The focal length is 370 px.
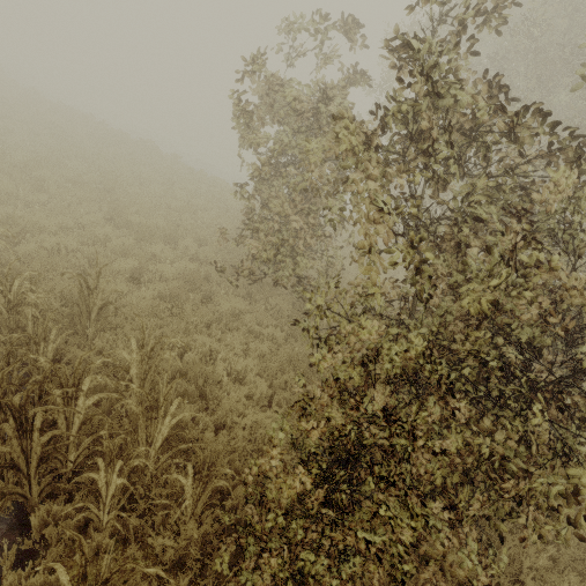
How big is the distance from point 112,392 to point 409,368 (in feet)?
12.7

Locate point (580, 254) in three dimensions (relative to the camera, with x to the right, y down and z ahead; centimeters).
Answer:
(238, -32, 298)

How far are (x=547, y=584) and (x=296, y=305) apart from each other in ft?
20.4

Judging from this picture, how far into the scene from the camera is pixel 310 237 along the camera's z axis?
698 cm

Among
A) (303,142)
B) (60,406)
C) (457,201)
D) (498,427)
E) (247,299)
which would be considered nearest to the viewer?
(498,427)

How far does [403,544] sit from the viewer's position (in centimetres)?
245

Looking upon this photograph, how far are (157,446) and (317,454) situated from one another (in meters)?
2.32

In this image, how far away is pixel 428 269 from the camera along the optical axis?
10.2ft

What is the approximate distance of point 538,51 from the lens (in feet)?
33.5

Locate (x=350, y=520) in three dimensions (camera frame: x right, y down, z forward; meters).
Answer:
(0.46, 1.78, 3.05)

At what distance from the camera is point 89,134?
1898cm

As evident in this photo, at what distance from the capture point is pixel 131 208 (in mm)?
10850

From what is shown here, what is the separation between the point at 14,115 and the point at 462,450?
2216cm

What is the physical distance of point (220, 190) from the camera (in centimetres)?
1544

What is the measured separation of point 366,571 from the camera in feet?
9.91

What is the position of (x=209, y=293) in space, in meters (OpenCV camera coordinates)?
(-1.96, -0.03, 8.82)

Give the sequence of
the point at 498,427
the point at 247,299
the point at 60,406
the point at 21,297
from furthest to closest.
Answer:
the point at 247,299 > the point at 21,297 > the point at 60,406 > the point at 498,427

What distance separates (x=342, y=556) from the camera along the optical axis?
9.34 ft

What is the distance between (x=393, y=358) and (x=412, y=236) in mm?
1046

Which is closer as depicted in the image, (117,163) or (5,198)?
(5,198)

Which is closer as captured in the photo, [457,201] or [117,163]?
[457,201]

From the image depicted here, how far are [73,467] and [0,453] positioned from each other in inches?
42.8

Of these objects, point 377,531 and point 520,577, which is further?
point 520,577
